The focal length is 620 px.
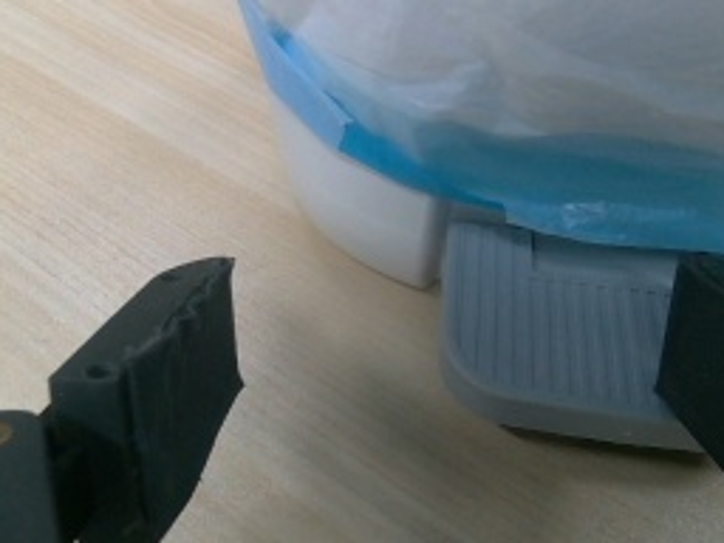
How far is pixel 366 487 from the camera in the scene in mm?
117

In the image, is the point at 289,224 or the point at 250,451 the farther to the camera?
the point at 289,224

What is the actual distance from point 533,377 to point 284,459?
0.168ft

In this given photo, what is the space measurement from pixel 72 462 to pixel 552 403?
6.7 cm

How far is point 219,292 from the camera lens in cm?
8.6

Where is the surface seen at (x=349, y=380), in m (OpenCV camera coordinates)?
(-0.002, 0.023, 0.130)

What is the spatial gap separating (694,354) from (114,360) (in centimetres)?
7.4

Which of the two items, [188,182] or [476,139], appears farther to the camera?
[188,182]

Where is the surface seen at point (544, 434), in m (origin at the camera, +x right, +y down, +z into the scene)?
(0.037, 0.033, 0.124)

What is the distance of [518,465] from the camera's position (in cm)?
12.0

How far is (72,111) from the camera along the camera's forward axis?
17.7 cm

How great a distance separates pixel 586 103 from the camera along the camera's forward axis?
77mm

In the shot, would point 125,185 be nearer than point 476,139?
No

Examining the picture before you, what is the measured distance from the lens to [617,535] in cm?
11.2

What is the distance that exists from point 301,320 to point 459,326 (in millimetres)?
46

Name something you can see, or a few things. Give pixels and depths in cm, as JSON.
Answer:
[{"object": "plastic bag liner", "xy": [640, 80], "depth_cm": 7.0}]

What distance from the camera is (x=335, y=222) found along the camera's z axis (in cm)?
13.8

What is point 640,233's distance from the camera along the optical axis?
93mm
